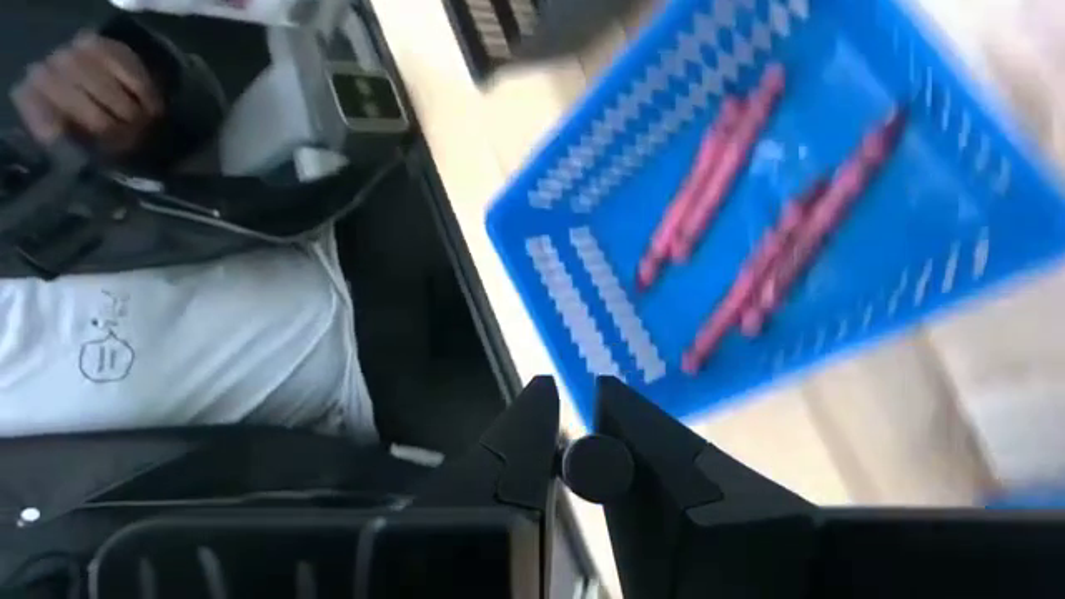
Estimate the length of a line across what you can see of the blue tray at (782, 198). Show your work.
Physical span ≈ 15.0 cm
Edges: (514, 282), (968, 88)
Span in pixels = √((968 - 514)² + (282 - 88)²) = 494 px
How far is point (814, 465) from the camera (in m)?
0.201
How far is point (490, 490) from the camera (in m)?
0.062
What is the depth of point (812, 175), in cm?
18.4
